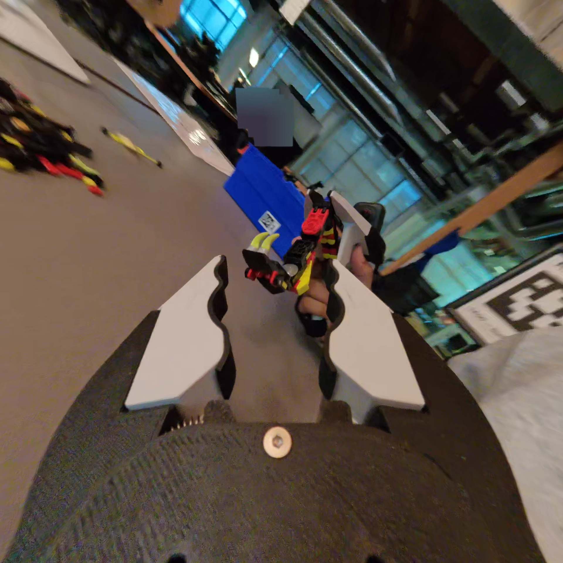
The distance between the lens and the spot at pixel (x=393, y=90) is 4.06 m.
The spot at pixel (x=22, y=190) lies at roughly 0.16 m from the camera.
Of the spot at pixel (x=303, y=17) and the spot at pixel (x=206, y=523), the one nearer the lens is the spot at pixel (x=206, y=523).
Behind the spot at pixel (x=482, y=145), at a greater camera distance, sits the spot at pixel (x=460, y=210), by 0.97 m.
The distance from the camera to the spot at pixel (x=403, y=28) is 3.38 m.
